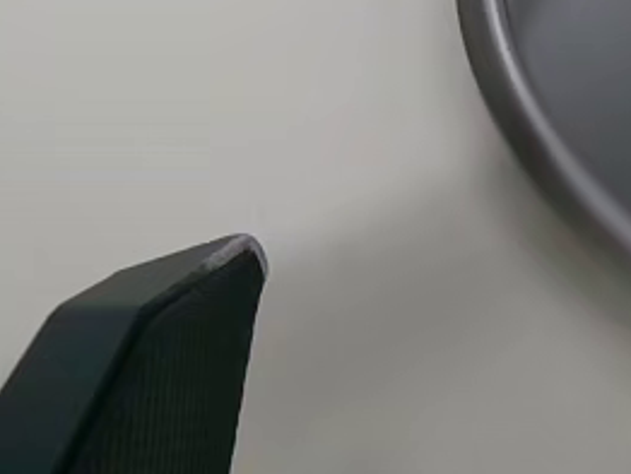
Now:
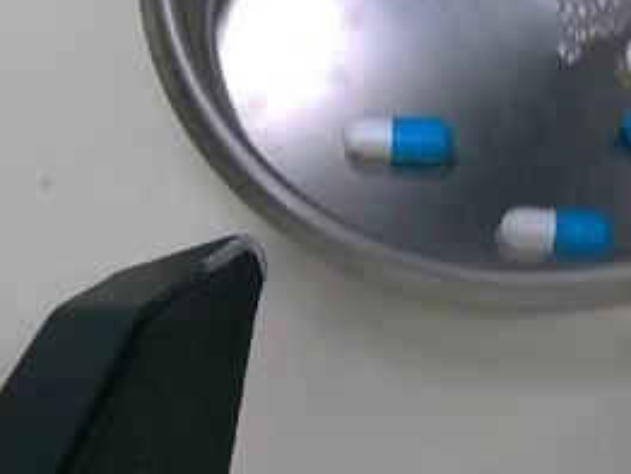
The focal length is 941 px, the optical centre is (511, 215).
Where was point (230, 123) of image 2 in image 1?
[583, 179]
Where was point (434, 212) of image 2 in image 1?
out of view
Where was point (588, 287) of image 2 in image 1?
out of view
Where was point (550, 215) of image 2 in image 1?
out of view
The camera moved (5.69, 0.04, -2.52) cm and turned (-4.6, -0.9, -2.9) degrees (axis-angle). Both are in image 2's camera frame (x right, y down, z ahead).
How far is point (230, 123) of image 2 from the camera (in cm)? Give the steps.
Match in image 1: (583, 179)
Lens distortion: small
Corrected for the turn = (583, 179) rotated by (4.6, 0.9, 2.9) degrees = (602, 107)
Parallax in x = 602 - 230 = 372 px
Pixels from centre = 602 - 511 = 91 px
Depth = (focal length * move right - pixels from centre * move ahead) / parallax = (941 * 5.69 - 91 * (-2.52)) / 372 = (5354.29 - (-229.32)) / 372 = 5583.61 / 372 = 15.0 cm
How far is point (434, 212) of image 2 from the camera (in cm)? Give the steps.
Match in image 1: out of view, so can't triangulate
Estimated depth: about 16.4 cm
